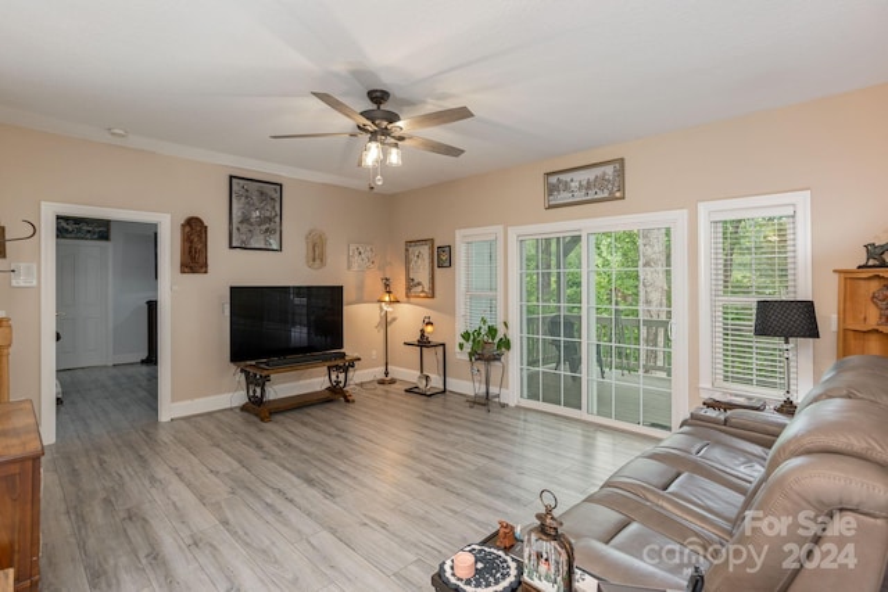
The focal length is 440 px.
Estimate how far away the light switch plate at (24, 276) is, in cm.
378.6
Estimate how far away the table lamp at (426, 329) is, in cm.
592.2
